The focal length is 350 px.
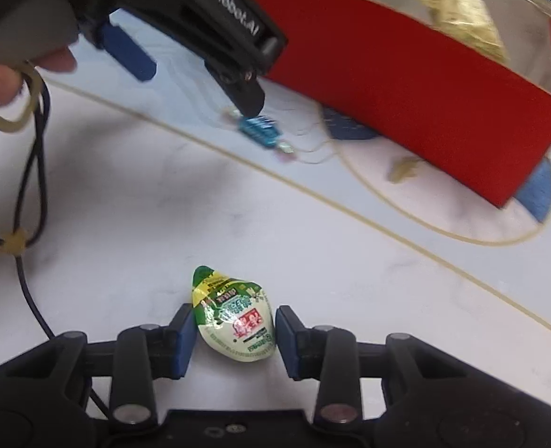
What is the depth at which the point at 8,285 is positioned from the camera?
191 millimetres

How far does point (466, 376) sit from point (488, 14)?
0.392 metres

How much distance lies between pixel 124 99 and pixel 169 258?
17.0 cm

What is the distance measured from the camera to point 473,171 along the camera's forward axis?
230 millimetres

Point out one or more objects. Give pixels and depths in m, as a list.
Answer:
- small green-and-white snack packet (234, 319): 0.138 m

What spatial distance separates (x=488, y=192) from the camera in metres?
0.235

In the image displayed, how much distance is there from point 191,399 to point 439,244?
182 mm

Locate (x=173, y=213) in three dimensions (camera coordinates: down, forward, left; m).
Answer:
(-0.007, 0.225, 0.067)

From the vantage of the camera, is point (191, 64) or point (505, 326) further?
point (191, 64)

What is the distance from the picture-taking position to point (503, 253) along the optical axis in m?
0.218

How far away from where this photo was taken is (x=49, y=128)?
267 millimetres

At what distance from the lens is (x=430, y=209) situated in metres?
0.234

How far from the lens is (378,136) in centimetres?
26.7

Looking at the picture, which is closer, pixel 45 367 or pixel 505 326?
pixel 45 367

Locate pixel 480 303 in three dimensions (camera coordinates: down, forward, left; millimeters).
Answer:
(51, 200, -137)

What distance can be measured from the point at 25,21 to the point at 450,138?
25.7 centimetres

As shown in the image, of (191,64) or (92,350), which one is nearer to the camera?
(92,350)

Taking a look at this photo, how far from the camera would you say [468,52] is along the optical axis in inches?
6.44
